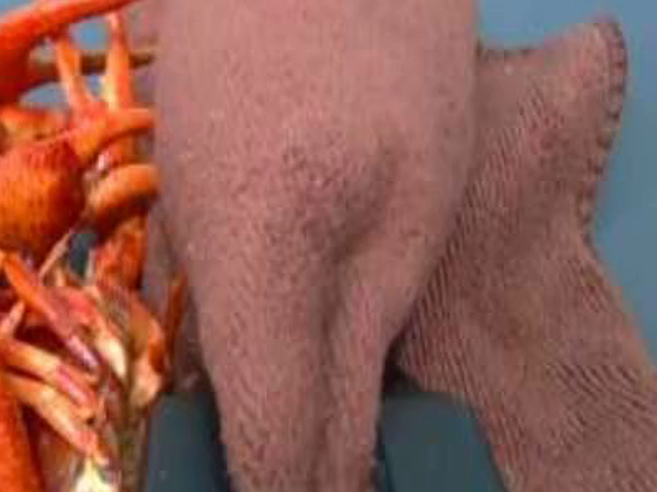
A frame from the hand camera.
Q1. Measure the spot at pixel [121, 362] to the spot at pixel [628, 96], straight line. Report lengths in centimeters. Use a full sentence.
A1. Measured in 3D, the distance from the spot at pixel [121, 362] to the spot at pixel [628, 96] is 14.5 centimetres.

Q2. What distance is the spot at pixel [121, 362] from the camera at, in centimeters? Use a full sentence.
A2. The distance between the lens and the spot at pixel [121, 362] is 14.1 centimetres.

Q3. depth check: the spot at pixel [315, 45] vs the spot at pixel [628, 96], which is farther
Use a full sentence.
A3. For the spot at pixel [315, 45] versus the spot at pixel [628, 96], the deeper object is the spot at pixel [628, 96].

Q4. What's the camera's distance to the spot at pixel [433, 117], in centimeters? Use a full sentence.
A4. From the lens, the spot at pixel [433, 117] is about 14.2 centimetres away.

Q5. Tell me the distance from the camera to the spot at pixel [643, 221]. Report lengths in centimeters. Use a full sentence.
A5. The camera sees the spot at pixel [643, 221] at a depth of 18.7 centimetres.

